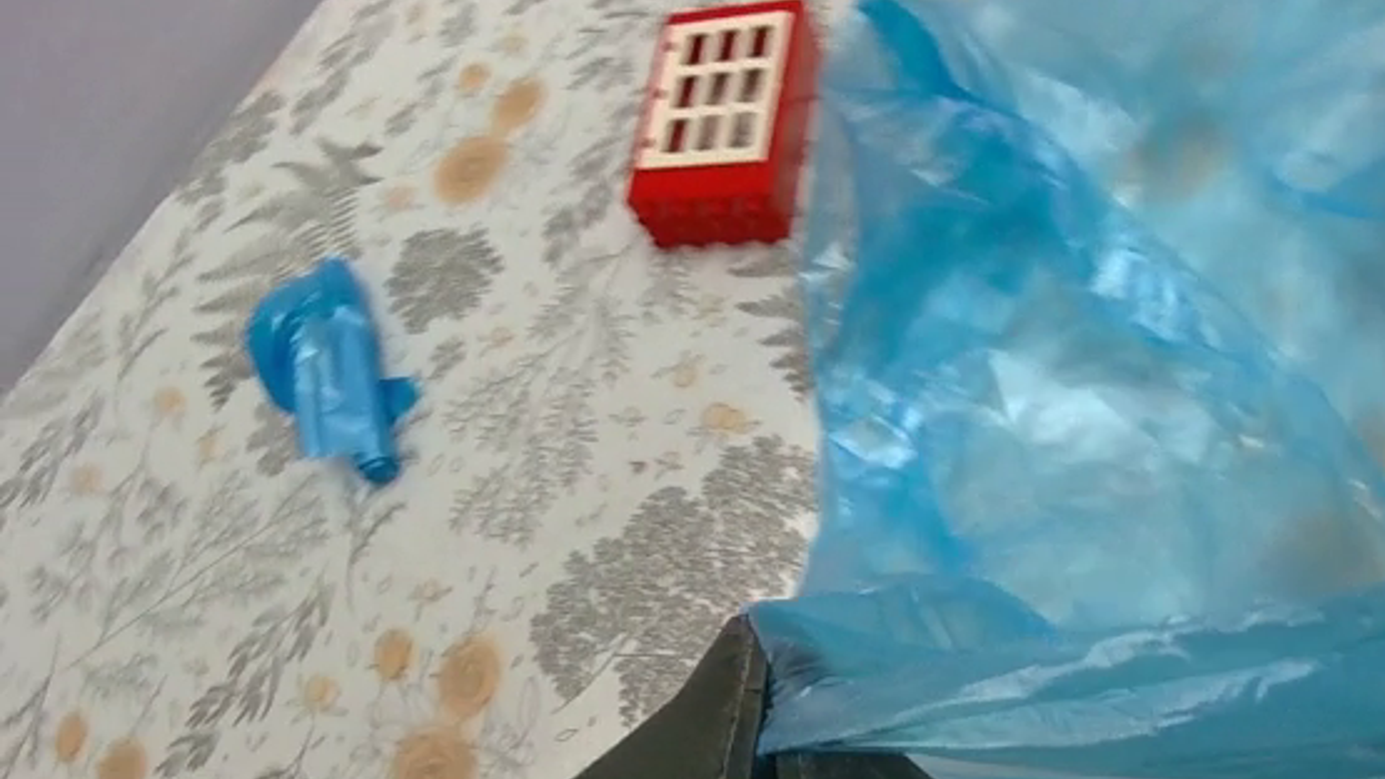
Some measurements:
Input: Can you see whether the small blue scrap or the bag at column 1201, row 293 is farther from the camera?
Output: The small blue scrap is deeper.
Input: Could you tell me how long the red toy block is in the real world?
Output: I'd guess 10.1 cm.
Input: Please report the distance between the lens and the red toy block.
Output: Maybe 38.8 cm.
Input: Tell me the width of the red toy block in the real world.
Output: Around 6.8 cm across.
